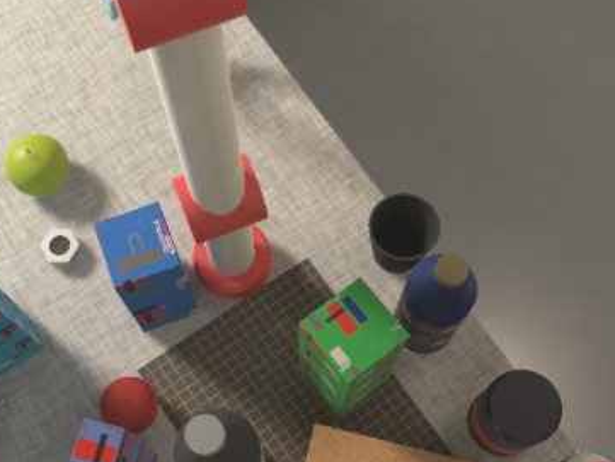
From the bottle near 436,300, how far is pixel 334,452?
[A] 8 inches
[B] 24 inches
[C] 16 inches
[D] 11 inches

[A] 8 inches

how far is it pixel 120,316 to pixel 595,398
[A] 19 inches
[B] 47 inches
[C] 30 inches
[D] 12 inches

[B] 47 inches

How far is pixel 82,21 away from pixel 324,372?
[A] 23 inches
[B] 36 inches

[A] 23 inches

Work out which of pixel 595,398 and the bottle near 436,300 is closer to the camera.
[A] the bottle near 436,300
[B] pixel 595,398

[A] the bottle near 436,300

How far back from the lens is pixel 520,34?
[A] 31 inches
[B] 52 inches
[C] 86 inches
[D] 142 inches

[C] 86 inches

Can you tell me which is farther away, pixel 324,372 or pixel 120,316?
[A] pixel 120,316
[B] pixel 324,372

[A] pixel 120,316

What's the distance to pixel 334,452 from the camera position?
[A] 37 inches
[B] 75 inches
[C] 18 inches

[A] 37 inches

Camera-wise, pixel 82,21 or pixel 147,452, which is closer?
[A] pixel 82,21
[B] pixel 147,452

[B] pixel 147,452

